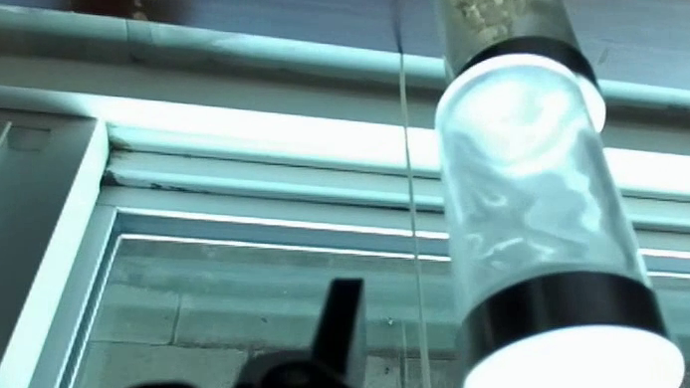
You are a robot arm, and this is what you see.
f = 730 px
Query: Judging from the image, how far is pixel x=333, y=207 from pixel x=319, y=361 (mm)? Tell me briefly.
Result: The estimated distance from pixel x=319, y=361 to pixel x=333, y=207 is 293 mm.
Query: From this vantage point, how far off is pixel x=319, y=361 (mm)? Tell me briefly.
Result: Pixel x=319, y=361 appears at a camera distance of 123 mm.
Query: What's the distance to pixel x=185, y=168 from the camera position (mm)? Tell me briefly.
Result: The z-distance from the camera to pixel x=185, y=168 is 389 mm.
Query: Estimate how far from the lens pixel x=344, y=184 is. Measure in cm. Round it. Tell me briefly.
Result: Pixel x=344, y=184 sits 41 cm from the camera.
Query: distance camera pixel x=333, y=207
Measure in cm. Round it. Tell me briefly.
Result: The depth of pixel x=333, y=207 is 42 cm.
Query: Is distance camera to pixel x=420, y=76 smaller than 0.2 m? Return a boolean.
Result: false
